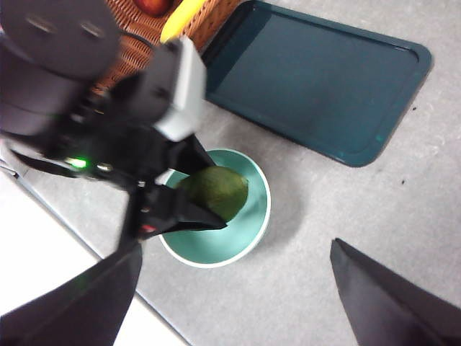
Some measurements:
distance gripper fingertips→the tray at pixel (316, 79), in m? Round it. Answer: 0.32 m.
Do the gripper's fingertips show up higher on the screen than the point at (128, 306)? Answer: Yes.
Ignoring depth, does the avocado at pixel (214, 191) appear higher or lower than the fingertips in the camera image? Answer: The avocado at pixel (214, 191) is higher in the camera image.
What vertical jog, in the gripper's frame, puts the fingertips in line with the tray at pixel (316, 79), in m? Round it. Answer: The up/down move of the end effector in its own frame that lines it up with the tray at pixel (316, 79) is 0.03 m up.
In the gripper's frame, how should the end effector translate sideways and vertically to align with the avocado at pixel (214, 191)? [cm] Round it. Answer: The gripper should go 2 cm left and 4 cm down.
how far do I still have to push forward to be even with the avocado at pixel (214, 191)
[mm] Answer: 134 mm from the fingertips.
